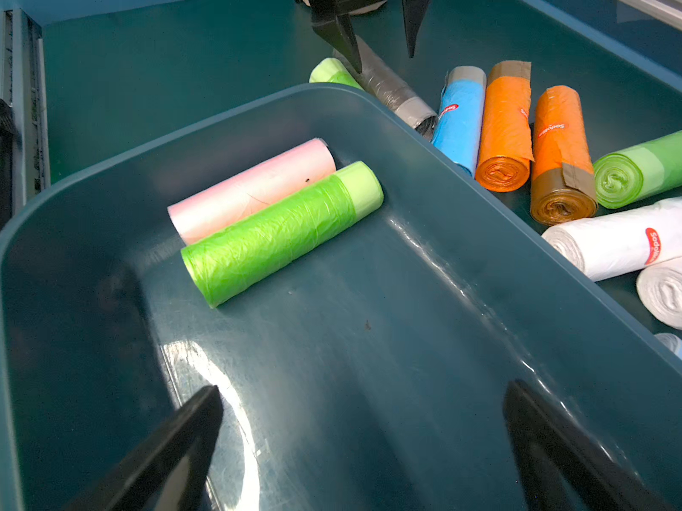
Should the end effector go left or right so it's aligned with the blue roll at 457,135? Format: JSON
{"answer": "right"}

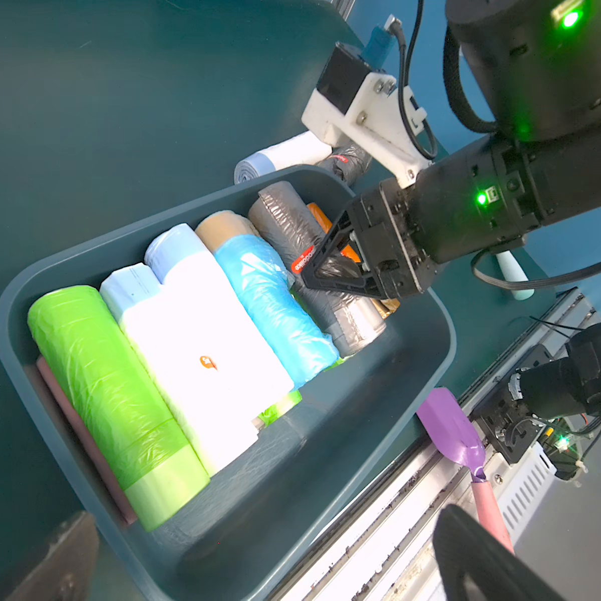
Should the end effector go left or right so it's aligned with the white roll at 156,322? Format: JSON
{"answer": "left"}

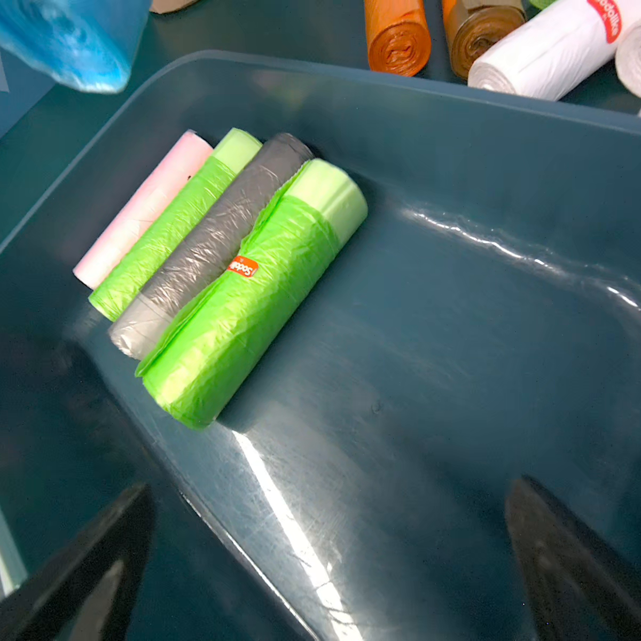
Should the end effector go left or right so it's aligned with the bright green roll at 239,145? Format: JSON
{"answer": "left"}

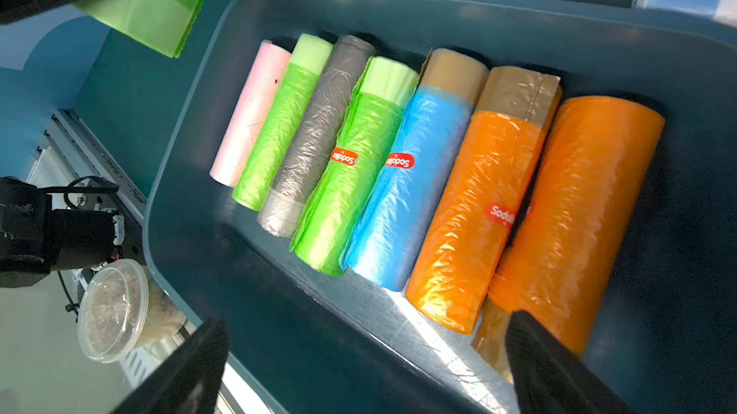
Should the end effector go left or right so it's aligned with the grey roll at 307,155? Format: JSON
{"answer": "left"}

